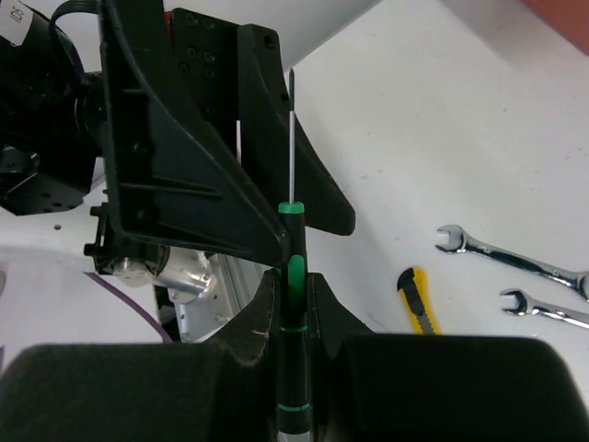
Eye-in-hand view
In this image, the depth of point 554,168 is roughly 36.6 cm.
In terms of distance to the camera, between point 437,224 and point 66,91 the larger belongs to point 437,224.
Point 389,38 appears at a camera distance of 52.7 cm.
